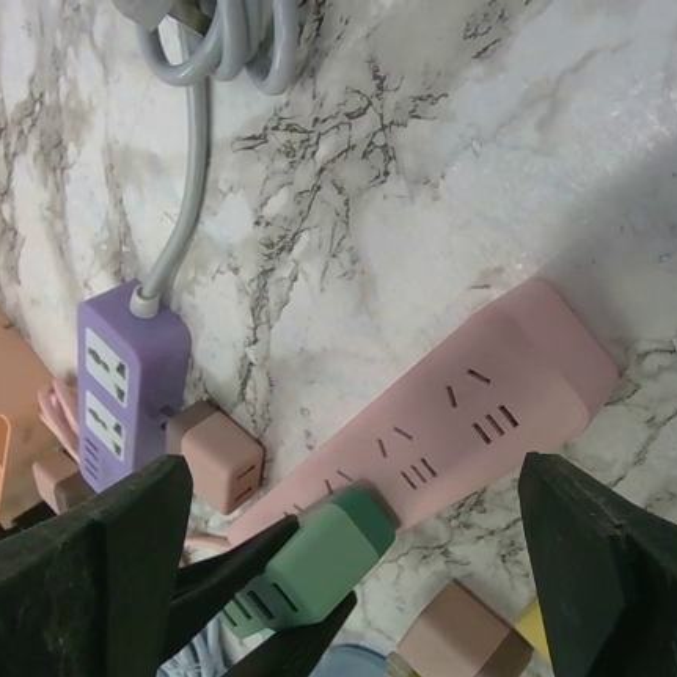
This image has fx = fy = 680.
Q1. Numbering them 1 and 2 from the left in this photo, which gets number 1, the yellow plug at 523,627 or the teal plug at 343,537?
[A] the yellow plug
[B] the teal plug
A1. B

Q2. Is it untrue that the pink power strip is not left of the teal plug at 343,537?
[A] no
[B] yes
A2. A

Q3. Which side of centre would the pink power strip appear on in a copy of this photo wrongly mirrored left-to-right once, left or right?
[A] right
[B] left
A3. B

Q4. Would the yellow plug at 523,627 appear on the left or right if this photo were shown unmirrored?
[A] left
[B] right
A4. B

